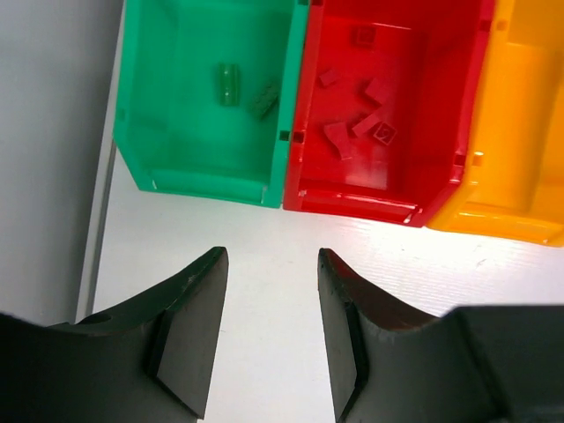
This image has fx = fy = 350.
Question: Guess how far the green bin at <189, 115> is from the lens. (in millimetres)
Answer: 305 mm

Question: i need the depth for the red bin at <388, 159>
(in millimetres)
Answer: 304 mm

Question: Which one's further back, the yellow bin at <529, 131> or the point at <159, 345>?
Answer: The yellow bin at <529, 131>

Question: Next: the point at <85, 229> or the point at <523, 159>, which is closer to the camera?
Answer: The point at <523, 159>

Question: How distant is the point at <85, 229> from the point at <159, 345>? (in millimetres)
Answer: 359 mm

